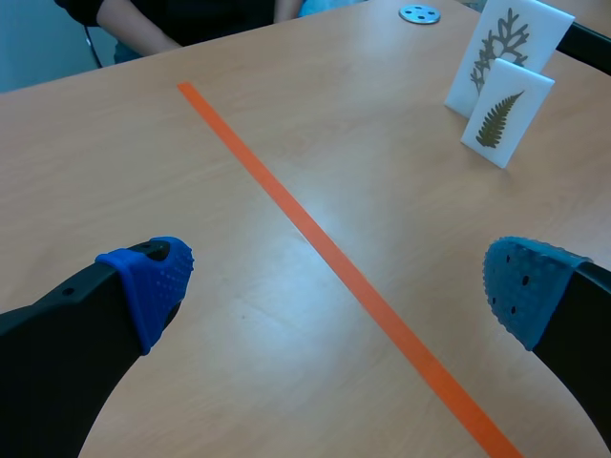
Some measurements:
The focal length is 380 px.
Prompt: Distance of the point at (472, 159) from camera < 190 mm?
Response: No

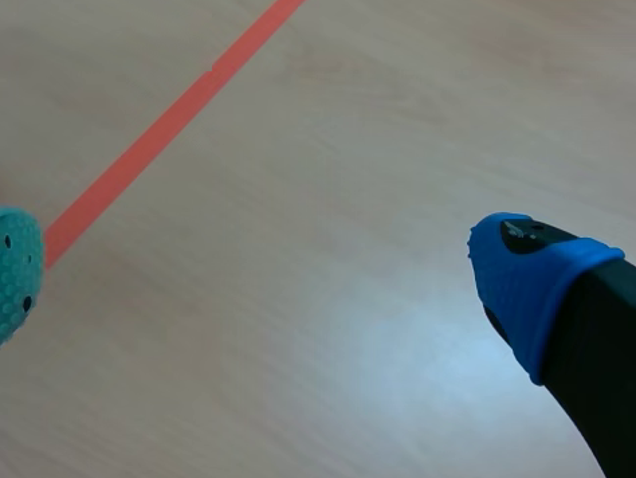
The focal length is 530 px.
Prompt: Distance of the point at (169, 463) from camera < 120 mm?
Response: No

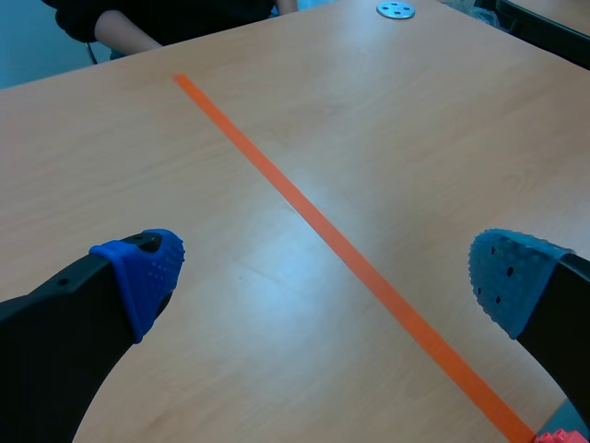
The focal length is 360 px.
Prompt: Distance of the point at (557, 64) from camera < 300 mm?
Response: No

